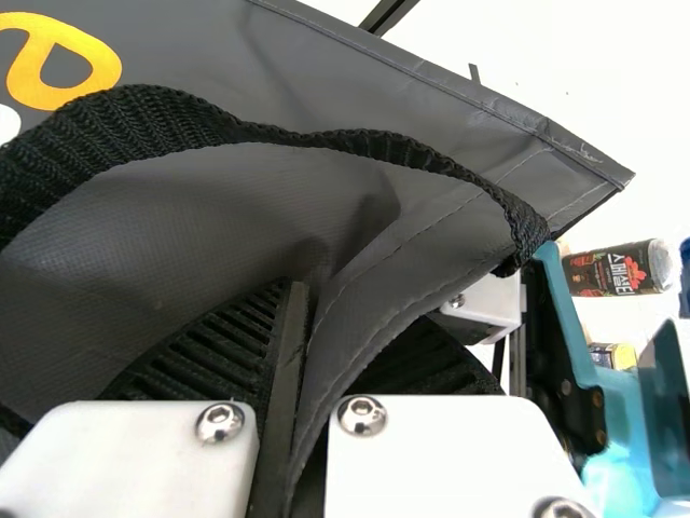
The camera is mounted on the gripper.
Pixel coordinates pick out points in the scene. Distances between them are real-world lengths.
How far apart, point to point, are the spot at column 590, row 231 and the spot at column 583, row 42? Answer in a sentence. It's about 27.3 cm.
For this image, determine the depth of the spot at column 616, row 52. Tell me briefly. 60.9 cm from the camera.
need distance the spot at column 647, row 87 to the spot at column 590, row 271
Answer in a sentence. I get 33.7 cm.
I want to know how far the spot at column 598, row 261 is from the camera. Answer in a sentence. It's roughly 54.5 cm from the lens.
Report the depth value at the spot at column 616, row 275. Answer in a sentence. That's 52.3 cm.
How far does the camera sit from the spot at column 647, row 87? Answer in a sentence. I'd say 65.6 cm.
between the spot at column 590, row 271 and the spot at column 590, row 231 which is further from camera
Answer in a sentence. The spot at column 590, row 231 is the more distant one.
